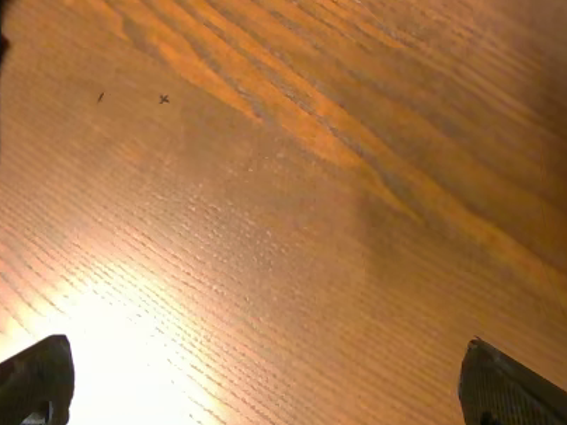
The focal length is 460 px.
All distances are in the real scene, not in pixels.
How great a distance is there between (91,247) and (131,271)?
2.7 centimetres

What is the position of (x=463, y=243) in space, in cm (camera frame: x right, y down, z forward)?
(9.8, 1.7, 25.2)

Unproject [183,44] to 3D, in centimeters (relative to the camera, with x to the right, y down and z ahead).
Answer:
(-5.9, -9.9, 26.4)

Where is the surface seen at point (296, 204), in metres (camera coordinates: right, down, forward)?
(0.007, -0.005, 0.256)

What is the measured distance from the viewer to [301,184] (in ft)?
0.841

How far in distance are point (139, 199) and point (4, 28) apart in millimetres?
136

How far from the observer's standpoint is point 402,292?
0.251 m

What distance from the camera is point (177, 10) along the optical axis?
265 millimetres

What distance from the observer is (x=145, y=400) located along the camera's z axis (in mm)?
250

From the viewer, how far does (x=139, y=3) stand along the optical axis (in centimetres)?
26.6

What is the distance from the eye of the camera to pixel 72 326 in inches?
10.00

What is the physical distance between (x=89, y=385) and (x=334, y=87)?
8.57 inches

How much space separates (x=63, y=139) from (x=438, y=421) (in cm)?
26.3

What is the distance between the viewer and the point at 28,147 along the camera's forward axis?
26.2cm

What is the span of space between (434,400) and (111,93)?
0.820 feet

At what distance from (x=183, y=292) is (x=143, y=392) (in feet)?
0.194

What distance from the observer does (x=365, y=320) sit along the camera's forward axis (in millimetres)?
251

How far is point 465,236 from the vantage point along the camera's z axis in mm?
253
